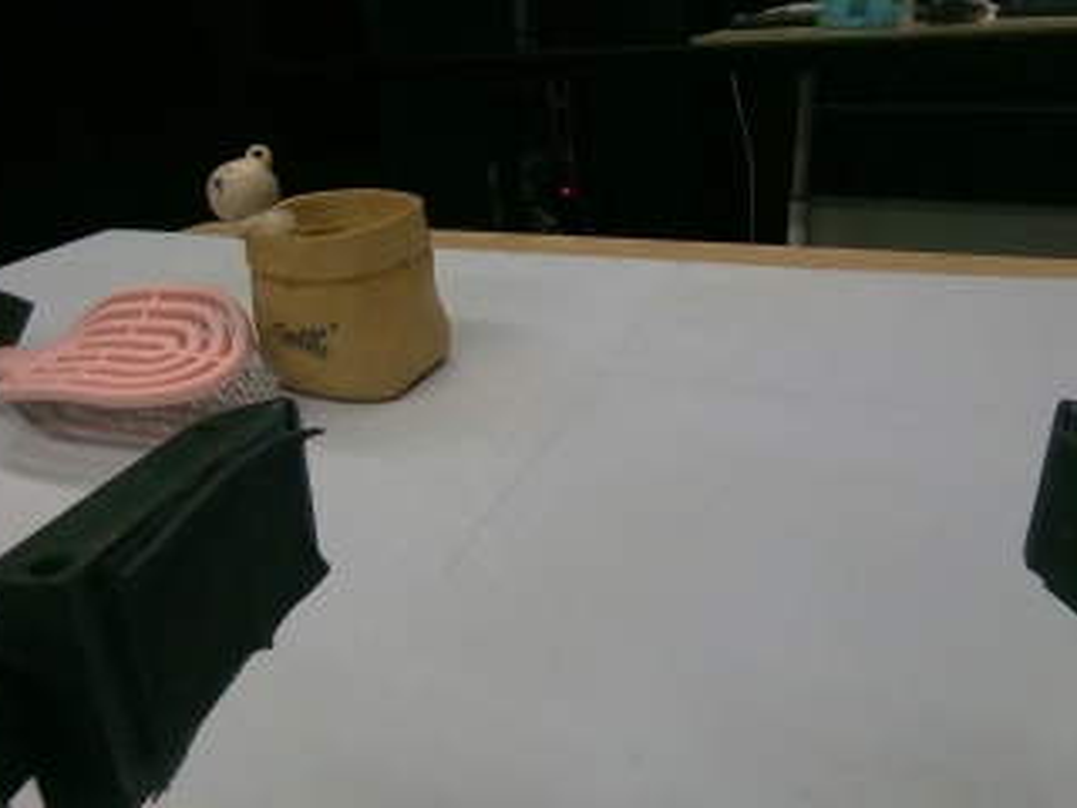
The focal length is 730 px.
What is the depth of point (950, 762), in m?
0.161
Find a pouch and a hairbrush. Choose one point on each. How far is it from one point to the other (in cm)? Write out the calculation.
Pouch: at (348, 311), depth ≈ 29.8 cm
Hairbrush: at (129, 345), depth ≈ 31.1 cm
Gap in the image plane ≈ 10.0 cm
Depth gap = 31.1 − 29.8 = 1.3 cm
Straight-line distance = √(gap in the image plane² + depth gap²) = √(10.0² + 1.3²) = 10.1 cm
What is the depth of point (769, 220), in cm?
171.8
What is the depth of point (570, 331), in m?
0.376
